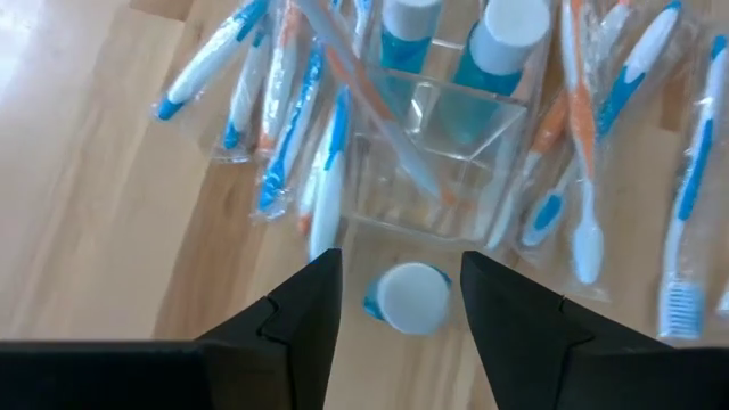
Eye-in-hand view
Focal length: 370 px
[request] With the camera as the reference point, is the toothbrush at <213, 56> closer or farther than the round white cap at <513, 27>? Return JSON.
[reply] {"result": "farther"}
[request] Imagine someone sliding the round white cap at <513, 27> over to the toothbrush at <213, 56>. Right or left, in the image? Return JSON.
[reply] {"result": "left"}
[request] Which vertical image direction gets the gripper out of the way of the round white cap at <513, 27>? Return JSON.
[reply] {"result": "down"}
